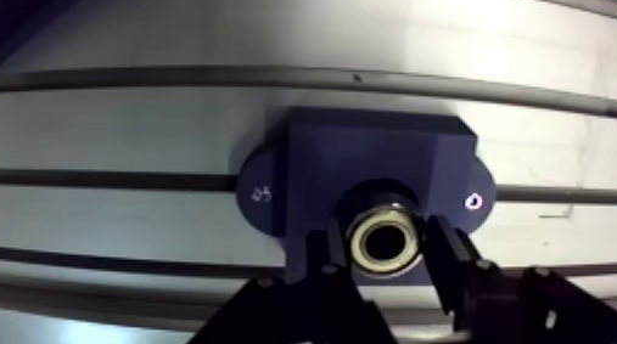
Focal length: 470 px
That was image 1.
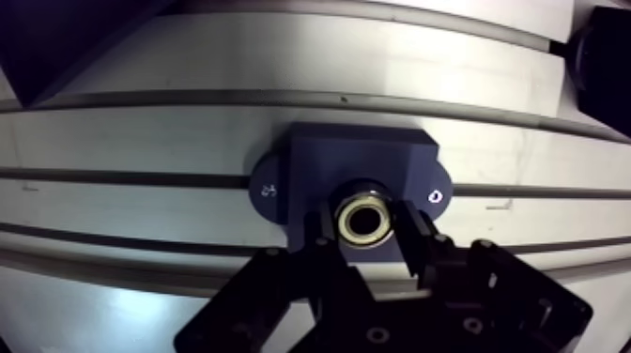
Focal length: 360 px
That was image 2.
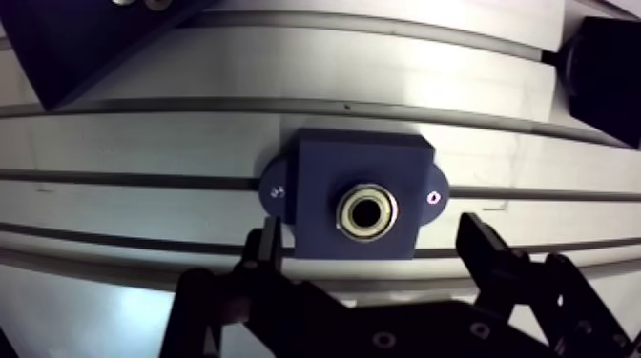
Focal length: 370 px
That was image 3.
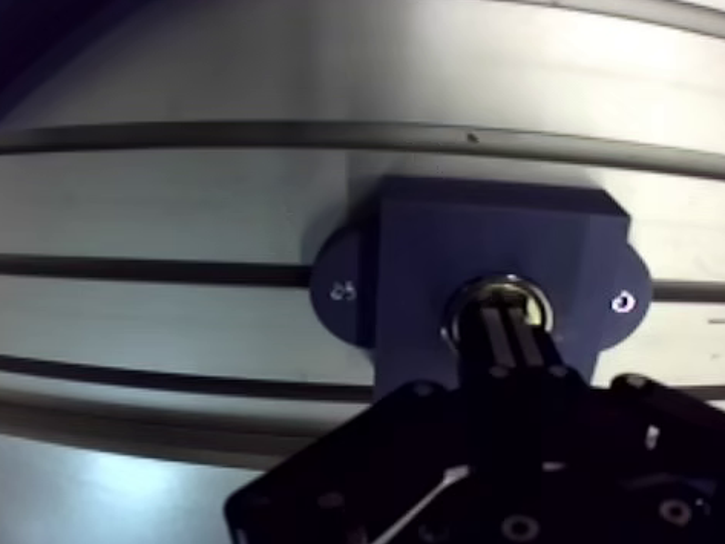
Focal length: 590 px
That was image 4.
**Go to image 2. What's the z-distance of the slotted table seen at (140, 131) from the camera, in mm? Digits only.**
192

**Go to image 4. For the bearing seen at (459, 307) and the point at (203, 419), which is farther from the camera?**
point at (203, 419)

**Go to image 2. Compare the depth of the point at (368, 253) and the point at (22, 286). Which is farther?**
point at (22, 286)

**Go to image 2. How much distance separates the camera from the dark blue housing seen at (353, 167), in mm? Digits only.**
178

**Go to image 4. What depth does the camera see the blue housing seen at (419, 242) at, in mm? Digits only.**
169

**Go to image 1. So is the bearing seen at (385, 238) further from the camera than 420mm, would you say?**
no

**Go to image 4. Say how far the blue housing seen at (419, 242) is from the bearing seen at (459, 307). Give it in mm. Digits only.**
23

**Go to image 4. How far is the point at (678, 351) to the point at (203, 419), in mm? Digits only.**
198

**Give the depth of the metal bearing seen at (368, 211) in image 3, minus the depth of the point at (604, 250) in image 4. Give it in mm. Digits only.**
34

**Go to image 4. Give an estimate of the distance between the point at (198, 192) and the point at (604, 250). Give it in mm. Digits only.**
131

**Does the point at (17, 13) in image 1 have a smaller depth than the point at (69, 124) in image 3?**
yes

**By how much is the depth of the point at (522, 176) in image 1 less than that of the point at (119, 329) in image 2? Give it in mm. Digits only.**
35

